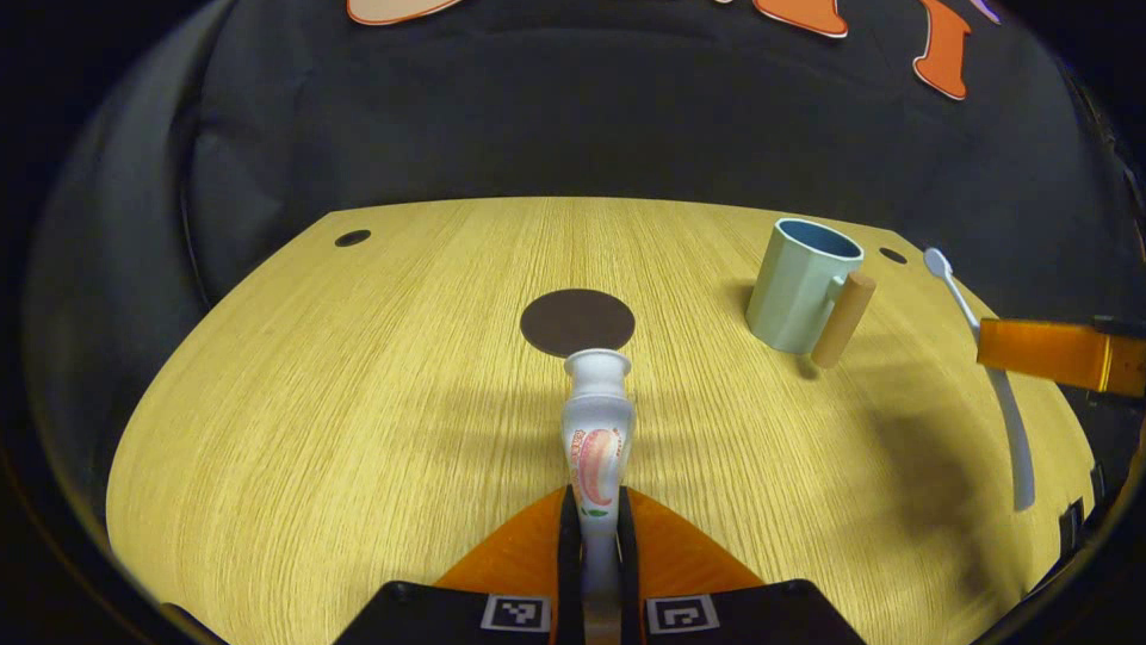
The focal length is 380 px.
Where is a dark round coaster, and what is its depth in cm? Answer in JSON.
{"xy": [575, 320], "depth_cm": 36.4}
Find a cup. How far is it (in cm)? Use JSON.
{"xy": [807, 286], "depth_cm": 27.8}
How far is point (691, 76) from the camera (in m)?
0.435
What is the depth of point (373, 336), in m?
0.331
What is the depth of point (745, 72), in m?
0.417
